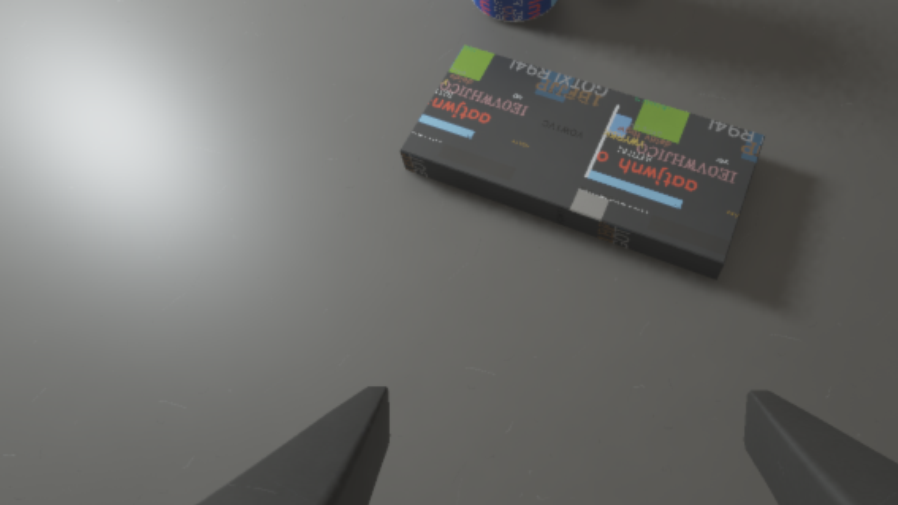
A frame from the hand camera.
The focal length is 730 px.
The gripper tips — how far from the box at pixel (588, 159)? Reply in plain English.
Distance from the fingertips to the box at pixel (588, 159): 30.4 cm.

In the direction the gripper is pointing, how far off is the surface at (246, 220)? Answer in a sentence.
The fingertips would come level with the surface at (246, 220) after a forward move of 30.9 cm.

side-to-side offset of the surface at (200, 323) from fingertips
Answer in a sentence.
With respect to the gripper tips, the lateral displacement of the surface at (200, 323) is 19.0 cm left.

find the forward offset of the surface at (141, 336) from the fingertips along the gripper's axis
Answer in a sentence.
Along the tool axis, the surface at (141, 336) sits beyond the tool tip by 26.2 cm.

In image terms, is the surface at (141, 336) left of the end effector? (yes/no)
Yes.

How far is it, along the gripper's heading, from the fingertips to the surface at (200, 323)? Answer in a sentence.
Along the tool axis, the surface at (200, 323) sits beyond the tool tip by 26.5 cm.

